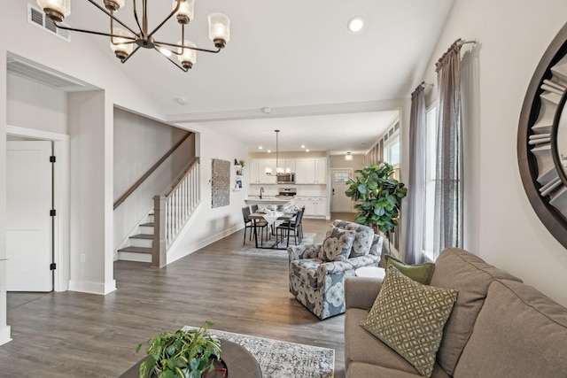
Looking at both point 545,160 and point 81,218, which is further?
point 81,218

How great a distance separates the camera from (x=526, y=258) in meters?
1.46

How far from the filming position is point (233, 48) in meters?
3.20

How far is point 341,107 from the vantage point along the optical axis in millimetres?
4016

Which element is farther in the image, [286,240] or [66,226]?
[286,240]

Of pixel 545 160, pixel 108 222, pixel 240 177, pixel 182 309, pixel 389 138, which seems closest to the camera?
pixel 545 160

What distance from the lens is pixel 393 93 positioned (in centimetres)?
373

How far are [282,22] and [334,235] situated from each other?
8.31ft

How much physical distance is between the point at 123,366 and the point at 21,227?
106 inches

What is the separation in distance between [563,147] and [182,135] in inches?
258

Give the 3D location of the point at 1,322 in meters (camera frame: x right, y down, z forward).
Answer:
(-2.57, 1.22, 2.33)

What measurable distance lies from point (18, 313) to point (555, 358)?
436 centimetres

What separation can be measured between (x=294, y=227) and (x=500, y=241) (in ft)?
14.1

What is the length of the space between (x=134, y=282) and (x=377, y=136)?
653cm

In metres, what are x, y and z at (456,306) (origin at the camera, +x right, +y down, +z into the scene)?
(0.93, 0.63, 1.37)

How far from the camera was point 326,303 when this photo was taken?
2674 mm

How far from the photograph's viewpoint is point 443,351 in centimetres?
137

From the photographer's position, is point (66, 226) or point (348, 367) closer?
point (348, 367)

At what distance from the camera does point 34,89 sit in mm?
3082

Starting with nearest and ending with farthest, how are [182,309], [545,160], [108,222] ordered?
[545,160] < [182,309] < [108,222]

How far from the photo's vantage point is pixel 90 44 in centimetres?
317

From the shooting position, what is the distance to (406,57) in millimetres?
3105

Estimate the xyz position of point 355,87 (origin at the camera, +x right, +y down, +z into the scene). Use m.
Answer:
(1.03, -1.45, 3.64)
